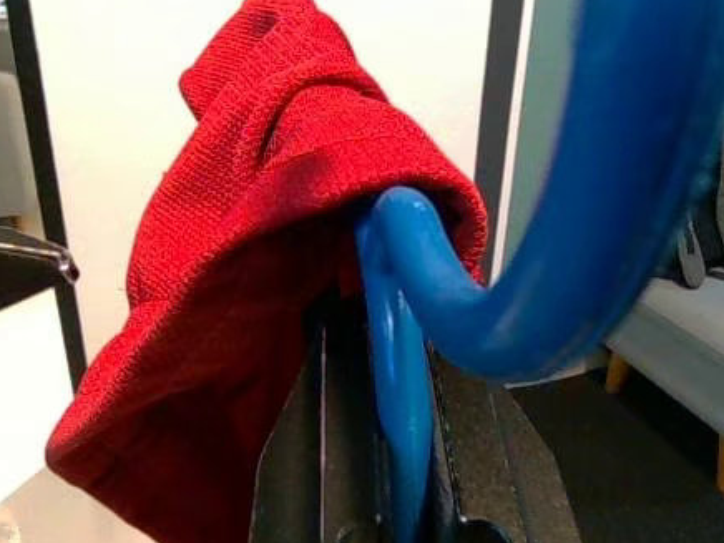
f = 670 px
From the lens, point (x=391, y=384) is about 2.9 in away.
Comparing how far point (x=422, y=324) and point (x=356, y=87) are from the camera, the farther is point (x=356, y=87).
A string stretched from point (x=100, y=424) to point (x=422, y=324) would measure 2.7 in.
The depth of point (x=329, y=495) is 2.7 in.
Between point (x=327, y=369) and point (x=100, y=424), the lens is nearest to point (x=327, y=369).
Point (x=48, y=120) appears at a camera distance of 39.9 in.
